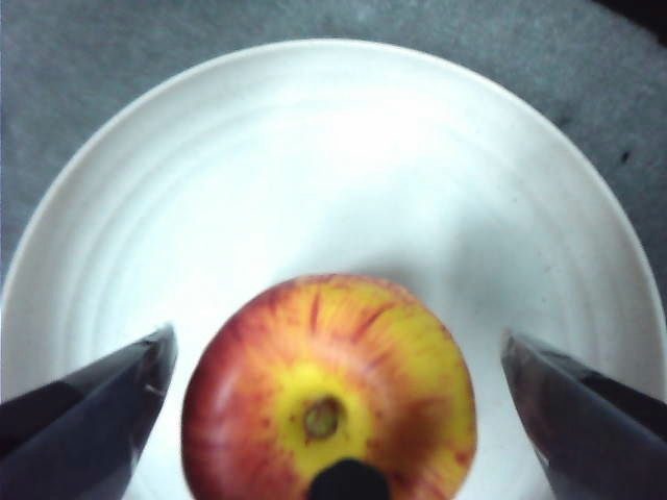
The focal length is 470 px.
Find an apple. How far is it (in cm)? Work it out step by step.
Position in the image: (331, 369)
Edge pixels: (188, 386), (471, 386)
Apparent size = 471 − 188 = 283 px
Actual size ≈ 6.1 cm
Distance from the camera = focal length × actual size ÷ apparent size = 470 × 6.1 ÷ 283 = 10.1 cm
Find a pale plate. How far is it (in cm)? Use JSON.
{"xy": [278, 161], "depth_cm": 17.3}
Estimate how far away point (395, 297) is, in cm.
10.2
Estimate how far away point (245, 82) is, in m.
0.162
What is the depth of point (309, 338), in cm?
9.6
